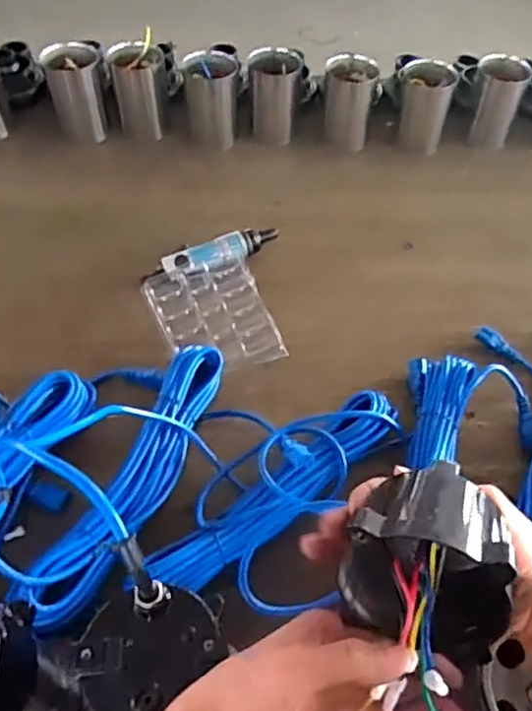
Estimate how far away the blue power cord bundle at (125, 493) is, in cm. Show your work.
Opposite edges: (223, 356), (35, 626)
Actual size ≈ 35.1 cm
Size in pixels = sqrt((223 - 35)^2 + (626 - 356)^2) = 329 px
Focal length ≈ 630 px
Depth = focal length * actual size / size in pixels = 630 * 35.1 / 329 = 67.2 cm
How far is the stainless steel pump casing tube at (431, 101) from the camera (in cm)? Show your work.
Opposite edges: (435, 59), (407, 150)
Actual size ≈ 16.7 cm
Size in pixels = sqrt((435 - 407)^2 + (150 - 59)^2) = 95 px
Depth = focal length * actual size / size in pixels = 630 * 16.7 / 95 = 110.7 cm
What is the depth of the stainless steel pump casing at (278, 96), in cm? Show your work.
Opposite edges: (274, 47), (274, 145)
Actual size ≈ 17.2 cm
Size in pixels = 145 - 47 = 98 px
Depth = focal length * actual size / size in pixels = 630 * 17.2 / 98 = 110.6 cm
